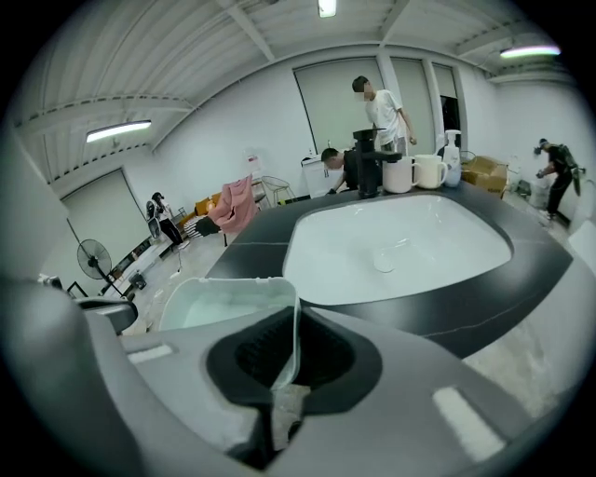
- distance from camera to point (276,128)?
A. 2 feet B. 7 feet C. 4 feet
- B. 7 feet
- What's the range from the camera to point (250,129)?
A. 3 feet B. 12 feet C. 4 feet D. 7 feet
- D. 7 feet
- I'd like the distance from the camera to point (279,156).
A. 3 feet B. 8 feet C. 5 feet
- B. 8 feet
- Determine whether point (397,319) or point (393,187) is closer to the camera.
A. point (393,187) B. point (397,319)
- B. point (397,319)
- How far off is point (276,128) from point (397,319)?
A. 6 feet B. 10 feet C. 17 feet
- B. 10 feet
